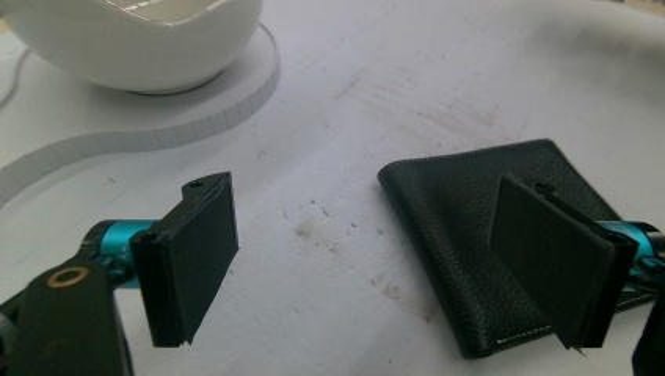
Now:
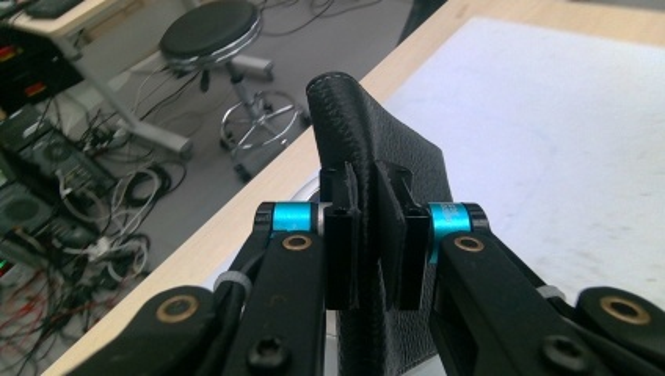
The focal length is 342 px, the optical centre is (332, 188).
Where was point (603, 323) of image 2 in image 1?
on the gripper
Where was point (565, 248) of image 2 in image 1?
[387, 64]
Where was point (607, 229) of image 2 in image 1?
[428, 56]
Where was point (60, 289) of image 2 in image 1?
out of view
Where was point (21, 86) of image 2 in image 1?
out of view
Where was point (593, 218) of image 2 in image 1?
[418, 49]
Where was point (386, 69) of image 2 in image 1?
out of view
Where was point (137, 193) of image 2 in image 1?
out of view
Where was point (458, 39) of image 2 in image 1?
out of view
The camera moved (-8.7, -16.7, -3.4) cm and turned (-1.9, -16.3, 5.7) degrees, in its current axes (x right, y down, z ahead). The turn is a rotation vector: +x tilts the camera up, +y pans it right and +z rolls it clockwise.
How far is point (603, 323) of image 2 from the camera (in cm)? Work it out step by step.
Same point in image 1: it moves with the camera, so can't triangulate
Estimated depth ≈ 5.5 cm
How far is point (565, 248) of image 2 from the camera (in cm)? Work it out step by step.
Same point in image 1: (387, 64)
Lens distortion: small
With the camera's turn undone = (387, 64) rotated by (1.9, 16.3, -5.7) degrees = (481, 29)
Disparity in y = 29 - 248 = -219 px
Pixels from centre = 29 - 188 = -159 px
Depth = (focal length * move down - pixels from centre * move ahead) / disparity = (342 * (-16.7) - (-159) * (-3.4)) / (-219) = (-5711.4 - 540.6) / (-219) = -6252 / (-219) = 28.5 cm
